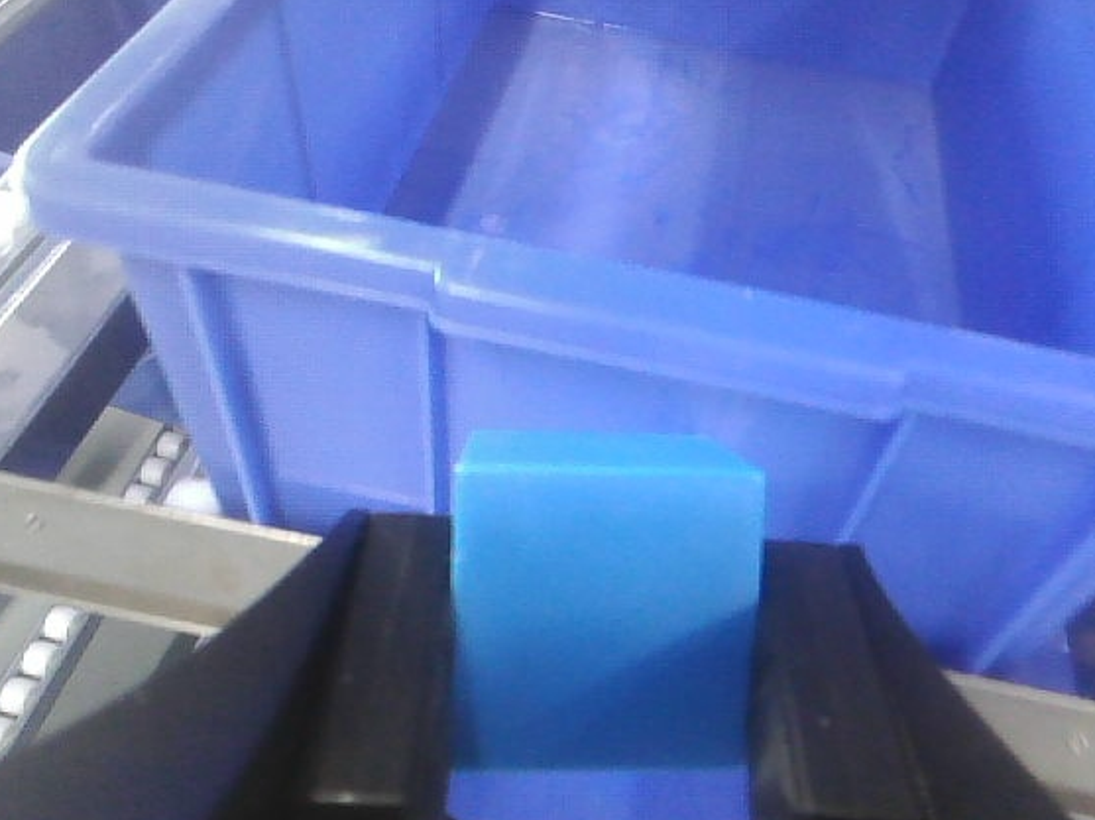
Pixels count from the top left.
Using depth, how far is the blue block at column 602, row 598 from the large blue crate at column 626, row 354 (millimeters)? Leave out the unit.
161

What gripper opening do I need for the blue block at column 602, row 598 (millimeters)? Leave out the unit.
33

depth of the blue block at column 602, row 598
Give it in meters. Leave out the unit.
0.105

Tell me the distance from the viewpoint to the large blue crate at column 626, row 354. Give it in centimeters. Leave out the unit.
26.2

